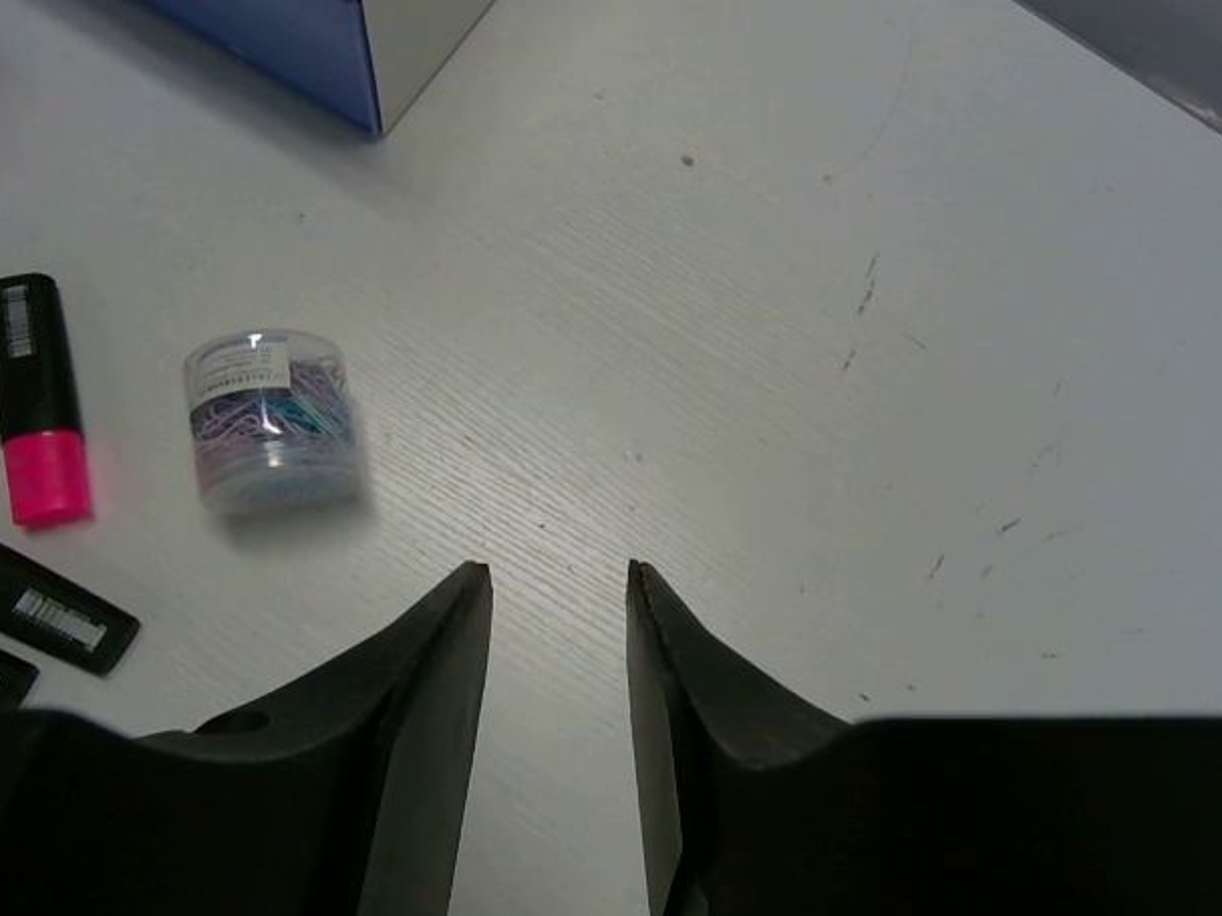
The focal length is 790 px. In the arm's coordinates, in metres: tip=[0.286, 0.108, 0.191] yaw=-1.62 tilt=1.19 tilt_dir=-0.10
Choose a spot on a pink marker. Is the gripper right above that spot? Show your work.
Pink marker: pixel (47, 468)
Spot straight below the gripper: (514, 664)
Error right in the picture ≈ -0.181 m
Error up in the picture ≈ 0.066 m
Picture right, in the arm's axes = (cos(yaw), sin(yaw)) = (cos(-1.62), sin(-1.62)) = (-0.049, -0.999)
Picture up, in the arm's axes = (-sin(yaw), cos(yaw)) = (0.999, -0.049)
Move = error right · picture right + error up · picture up = -0.181 · (-0.049, -0.999) + 0.066 · (0.999, -0.049) = (0.075, 0.178) m
Target = tip + move = (0.286, 0.108) + (0.075, 0.178) = (0.361, 0.286) m
Distance to move = √(0.075² + 0.178²) = 0.193 m
Lined up (within 0.02 m)? 0.193 ≥ 0.02, so no
